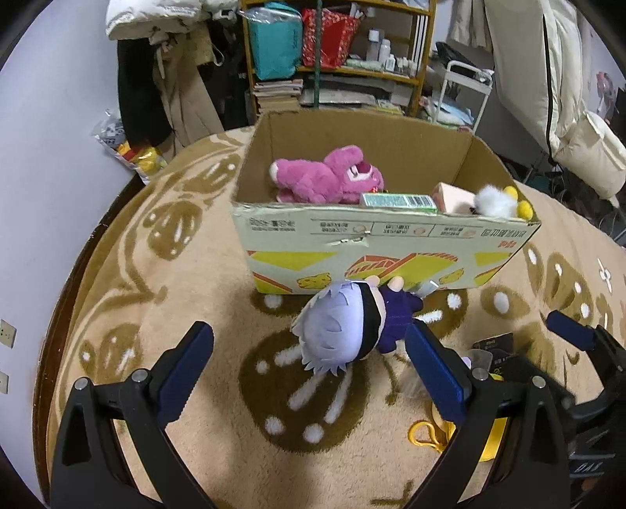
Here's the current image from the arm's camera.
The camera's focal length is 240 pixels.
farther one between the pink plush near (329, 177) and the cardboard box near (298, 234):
The pink plush.
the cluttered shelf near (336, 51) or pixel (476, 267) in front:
Pixel (476, 267).
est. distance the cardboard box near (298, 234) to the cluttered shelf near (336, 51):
90.2 cm.
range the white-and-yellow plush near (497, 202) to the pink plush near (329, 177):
15.6 cm.
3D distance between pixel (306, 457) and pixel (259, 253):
17.0 cm.
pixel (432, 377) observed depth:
7.8 cm.
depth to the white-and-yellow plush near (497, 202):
15.2 cm.
